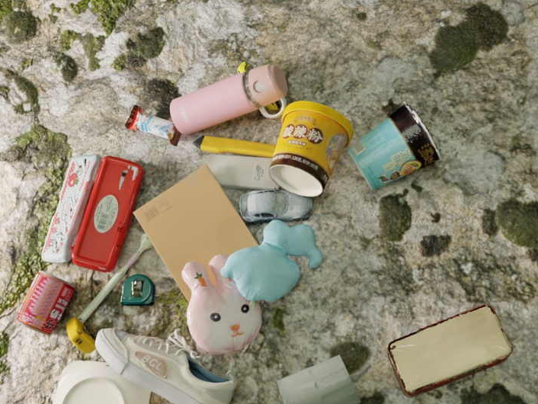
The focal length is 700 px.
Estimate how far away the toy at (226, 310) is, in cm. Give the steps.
Endpoints: (221, 254), (221, 354)
True size ≈ 15.8 cm
Size in the image = 354 - 254 = 100 px
Distance = focal length · true size / size in the image = 700 · 15.8 / 100 = 110.6 cm
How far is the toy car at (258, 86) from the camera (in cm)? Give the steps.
Endpoints: (231, 78), (285, 78)
True size ≈ 9.3 cm
Size in the image = 285 - 231 = 54 px
Distance = focal length · true size / size in the image = 700 · 9.3 / 54 = 120.6 cm
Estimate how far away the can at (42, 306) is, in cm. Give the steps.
Endpoints: (58, 277), (34, 328)
True size ≈ 9.3 cm
Size in the image = √((58 - 34)² + (328 - 277)²) = 56 px
Distance = focal length · true size / size in the image = 700 · 9.3 / 56 = 116.3 cm
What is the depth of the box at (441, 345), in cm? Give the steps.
Endpoints: (394, 371), (503, 327)
True size ≈ 17.3 cm
Size in the image = √((503 - 394)² + (371 - 327)²) = 118 px
Distance = focal length · true size / size in the image = 700 · 17.3 / 118 = 102.6 cm
